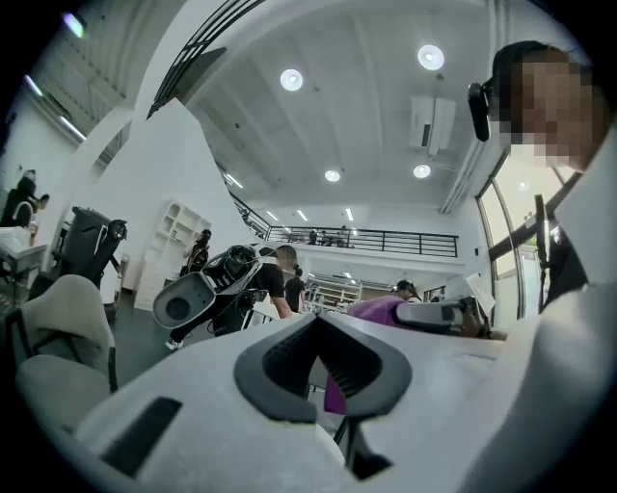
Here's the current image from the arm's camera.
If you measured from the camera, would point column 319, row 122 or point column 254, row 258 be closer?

point column 254, row 258

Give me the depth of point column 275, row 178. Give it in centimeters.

655 centimetres

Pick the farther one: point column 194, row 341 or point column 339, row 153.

point column 339, row 153

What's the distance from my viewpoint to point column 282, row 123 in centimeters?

409 centimetres

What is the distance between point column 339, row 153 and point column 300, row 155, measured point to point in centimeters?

155 centimetres

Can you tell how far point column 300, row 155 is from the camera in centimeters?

521 centimetres

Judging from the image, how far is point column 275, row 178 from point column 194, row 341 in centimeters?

682 centimetres

